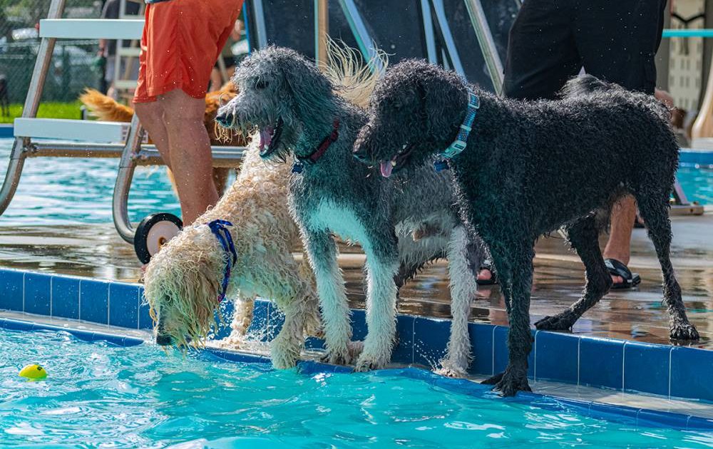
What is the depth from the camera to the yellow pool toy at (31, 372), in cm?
537.5
